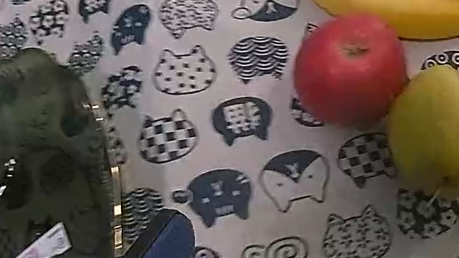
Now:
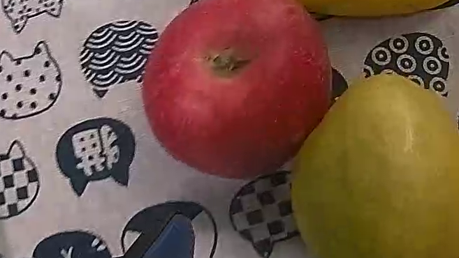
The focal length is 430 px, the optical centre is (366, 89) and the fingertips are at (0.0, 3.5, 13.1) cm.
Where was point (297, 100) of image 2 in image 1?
[393, 79]
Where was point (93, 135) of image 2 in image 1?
[240, 108]
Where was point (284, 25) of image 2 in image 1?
[384, 34]
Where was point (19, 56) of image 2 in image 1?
[180, 53]
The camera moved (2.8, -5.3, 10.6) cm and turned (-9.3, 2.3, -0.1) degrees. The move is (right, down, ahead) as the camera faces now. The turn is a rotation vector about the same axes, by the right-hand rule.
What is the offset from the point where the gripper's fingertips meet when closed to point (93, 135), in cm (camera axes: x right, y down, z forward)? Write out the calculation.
In image 1: (240, 108)
Lens distortion: too large to triangulate
Estimated depth ≈ 16.3 cm
Right of the camera ≈ -12.2 cm
Down from the camera ≈ 2.1 cm
Offset = (right, down, depth) - fingertips = (-12.2, 2.1, 16.3) - (0.0, 3.5, 13.1) = (-12.2, -1.4, 3.2) cm
Between the fingers? no
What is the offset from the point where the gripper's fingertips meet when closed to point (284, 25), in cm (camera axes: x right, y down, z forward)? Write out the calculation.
In image 1: (384, 34)
Lens distortion: small
Corrected for the turn = (384, 34) rotated by (9.3, -2.3, 0.1) degrees = (367, -39)
Disparity in x = 367 - 284 = 83 px
Pixels from centre = 367 - 366 = 1 px
Depth = (focal length × move right - pixels from centre × move ahead) / disparity = (430 × 2.8 - 1 × 10.6) / 83 = (1204 - 10.6) / 83 = 1193.4 / 83 = 14.4 cm
Right of the camera = (x - centre x) × depth / focal length = (284 - 366) × 14.4 / 430 = -2.7 cm
Down from the camera = (y - centre y) × depth / focal length = (25 - 89) × 14.4 / 430 = -2.1 cm
Offset = (right, down, depth) - fingertips = (-2.7, -2.1, 14.4) - (0.0, 3.5, 13.1) = (-2.7, -5.6, 1.3) cm
Between the fingers? no
